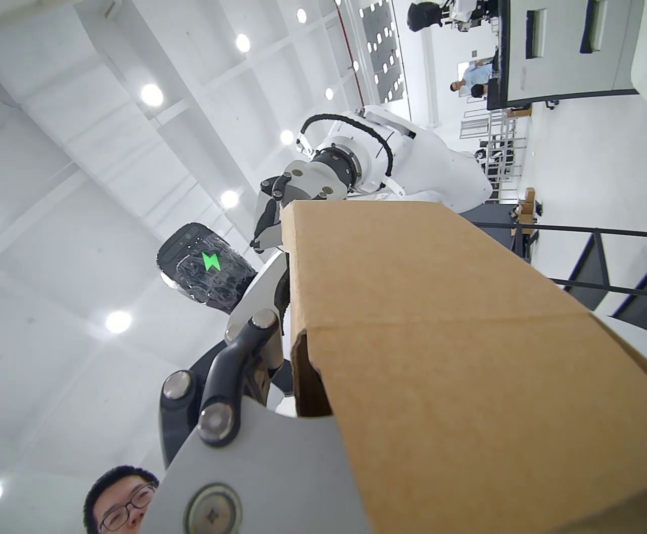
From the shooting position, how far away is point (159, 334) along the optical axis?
120.50 inches

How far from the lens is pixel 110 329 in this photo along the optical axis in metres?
2.697

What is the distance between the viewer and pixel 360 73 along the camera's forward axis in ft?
18.538

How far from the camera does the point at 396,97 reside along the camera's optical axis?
5798 millimetres

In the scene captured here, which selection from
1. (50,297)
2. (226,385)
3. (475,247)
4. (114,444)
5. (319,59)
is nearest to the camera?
(226,385)

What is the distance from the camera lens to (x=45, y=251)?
231.0cm

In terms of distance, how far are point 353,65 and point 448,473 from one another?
7.179 meters

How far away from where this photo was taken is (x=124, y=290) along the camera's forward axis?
279.4 cm

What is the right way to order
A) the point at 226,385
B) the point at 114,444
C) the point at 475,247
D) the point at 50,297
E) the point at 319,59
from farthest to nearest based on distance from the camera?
the point at 319,59 → the point at 114,444 → the point at 50,297 → the point at 475,247 → the point at 226,385

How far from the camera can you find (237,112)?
145.42 inches

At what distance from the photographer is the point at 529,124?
3.666m

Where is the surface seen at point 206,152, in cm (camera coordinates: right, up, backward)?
(-154.7, 147.3, -345.4)

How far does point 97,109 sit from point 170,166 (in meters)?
0.885

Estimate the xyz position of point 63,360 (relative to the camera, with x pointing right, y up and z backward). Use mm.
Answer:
(-2641, -1103, -2402)

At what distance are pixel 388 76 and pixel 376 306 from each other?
7158 millimetres

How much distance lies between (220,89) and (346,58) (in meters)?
3.548

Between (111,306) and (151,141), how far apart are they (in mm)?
1973

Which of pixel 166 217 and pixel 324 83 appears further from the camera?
pixel 324 83

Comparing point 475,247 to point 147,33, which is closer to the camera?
point 475,247

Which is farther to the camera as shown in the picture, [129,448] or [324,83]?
[324,83]

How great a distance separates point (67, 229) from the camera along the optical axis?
7.977 feet

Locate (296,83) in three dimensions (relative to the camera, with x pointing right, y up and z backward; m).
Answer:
(-0.343, 3.182, -4.433)

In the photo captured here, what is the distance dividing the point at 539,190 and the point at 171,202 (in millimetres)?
4868
